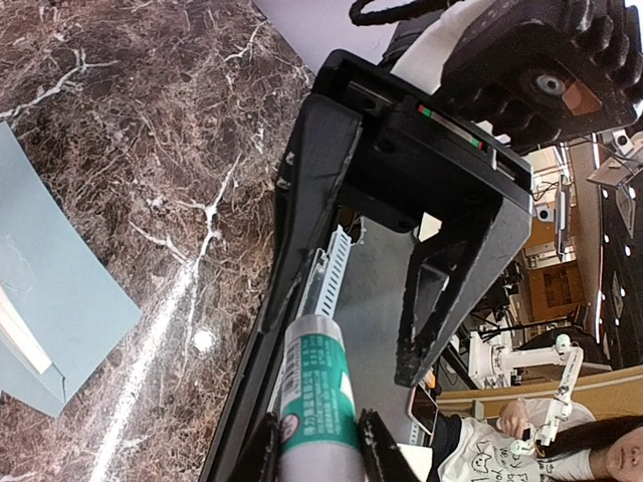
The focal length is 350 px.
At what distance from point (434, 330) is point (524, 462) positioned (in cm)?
94.7

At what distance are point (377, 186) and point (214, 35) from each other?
430 millimetres

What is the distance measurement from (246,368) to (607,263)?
6217 mm

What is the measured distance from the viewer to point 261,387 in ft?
1.211

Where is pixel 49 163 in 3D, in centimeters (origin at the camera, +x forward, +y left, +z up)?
(23.6, 23.1, 7.0)

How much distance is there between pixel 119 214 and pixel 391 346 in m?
0.516

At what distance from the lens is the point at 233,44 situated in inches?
18.23

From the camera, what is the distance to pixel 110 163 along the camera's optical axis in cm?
28.5

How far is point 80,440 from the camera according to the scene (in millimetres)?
204

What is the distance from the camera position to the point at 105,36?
29.4 cm

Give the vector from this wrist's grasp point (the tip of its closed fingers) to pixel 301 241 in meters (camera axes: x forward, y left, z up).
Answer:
(0.016, 0.006, 0.054)

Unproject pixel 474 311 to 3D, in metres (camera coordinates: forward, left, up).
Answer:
(3.807, -1.951, -0.838)

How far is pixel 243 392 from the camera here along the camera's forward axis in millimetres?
348

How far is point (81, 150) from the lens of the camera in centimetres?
26.3

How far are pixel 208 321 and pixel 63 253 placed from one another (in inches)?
6.33

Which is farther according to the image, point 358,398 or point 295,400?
point 358,398

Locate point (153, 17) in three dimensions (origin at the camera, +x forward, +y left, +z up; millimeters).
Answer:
(350, 208, 293)

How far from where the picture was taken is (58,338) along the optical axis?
0.215 m

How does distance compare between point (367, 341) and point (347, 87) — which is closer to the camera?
point (347, 87)

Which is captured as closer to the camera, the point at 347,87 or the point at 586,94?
the point at 586,94

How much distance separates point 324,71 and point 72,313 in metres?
0.259

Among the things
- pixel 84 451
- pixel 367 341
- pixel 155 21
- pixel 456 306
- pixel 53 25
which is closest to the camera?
pixel 456 306

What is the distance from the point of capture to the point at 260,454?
0.224 ft

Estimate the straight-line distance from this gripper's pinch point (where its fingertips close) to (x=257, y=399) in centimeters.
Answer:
30.2

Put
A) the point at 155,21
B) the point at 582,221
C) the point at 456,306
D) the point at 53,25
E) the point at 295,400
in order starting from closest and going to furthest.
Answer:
1. the point at 295,400
2. the point at 456,306
3. the point at 53,25
4. the point at 155,21
5. the point at 582,221

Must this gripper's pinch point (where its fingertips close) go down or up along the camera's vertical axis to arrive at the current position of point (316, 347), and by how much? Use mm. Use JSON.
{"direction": "up", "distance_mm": 18}

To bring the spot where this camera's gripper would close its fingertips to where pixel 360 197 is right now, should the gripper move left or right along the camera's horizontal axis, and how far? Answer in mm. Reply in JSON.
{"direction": "right", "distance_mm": 19}
